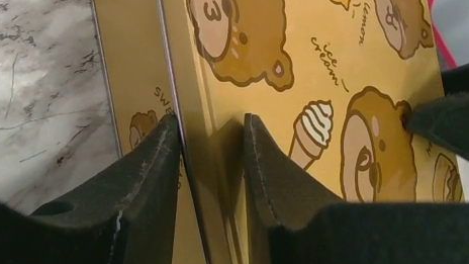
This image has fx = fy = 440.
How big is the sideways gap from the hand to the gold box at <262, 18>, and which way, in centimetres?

1.9 cm right, approximately.

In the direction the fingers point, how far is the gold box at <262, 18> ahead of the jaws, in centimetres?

Around 3.8 cm to go.

